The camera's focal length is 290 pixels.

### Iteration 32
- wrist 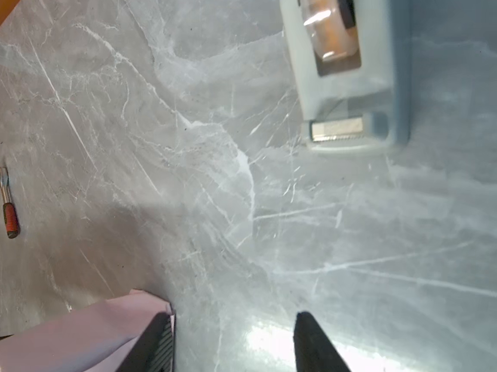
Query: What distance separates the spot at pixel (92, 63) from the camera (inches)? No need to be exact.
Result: 14 inches
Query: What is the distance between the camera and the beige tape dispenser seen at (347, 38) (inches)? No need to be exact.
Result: 5 inches
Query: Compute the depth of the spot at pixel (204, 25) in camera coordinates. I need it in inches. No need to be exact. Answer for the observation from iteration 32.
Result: 10 inches
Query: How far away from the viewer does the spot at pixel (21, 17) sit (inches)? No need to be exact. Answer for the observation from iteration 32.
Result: 19 inches

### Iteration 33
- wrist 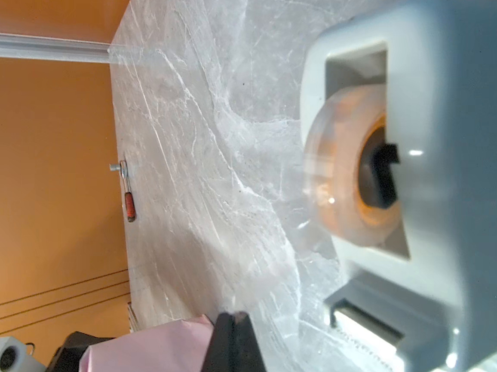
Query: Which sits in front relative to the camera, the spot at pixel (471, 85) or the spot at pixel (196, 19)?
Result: the spot at pixel (471, 85)
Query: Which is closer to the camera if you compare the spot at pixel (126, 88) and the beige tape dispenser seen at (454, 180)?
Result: the beige tape dispenser seen at (454, 180)
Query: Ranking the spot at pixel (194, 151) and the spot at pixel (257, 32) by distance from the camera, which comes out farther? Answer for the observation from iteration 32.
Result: the spot at pixel (194, 151)
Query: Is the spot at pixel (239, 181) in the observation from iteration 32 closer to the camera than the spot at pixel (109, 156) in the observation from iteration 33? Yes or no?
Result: yes
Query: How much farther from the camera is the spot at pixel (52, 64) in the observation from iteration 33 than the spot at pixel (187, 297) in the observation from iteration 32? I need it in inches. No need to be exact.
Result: 18 inches
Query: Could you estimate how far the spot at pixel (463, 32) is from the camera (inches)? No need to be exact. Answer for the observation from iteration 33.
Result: 3 inches
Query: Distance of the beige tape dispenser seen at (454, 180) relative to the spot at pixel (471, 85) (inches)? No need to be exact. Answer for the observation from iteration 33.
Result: 1 inch
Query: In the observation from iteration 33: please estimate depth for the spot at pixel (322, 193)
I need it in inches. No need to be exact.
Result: 4 inches
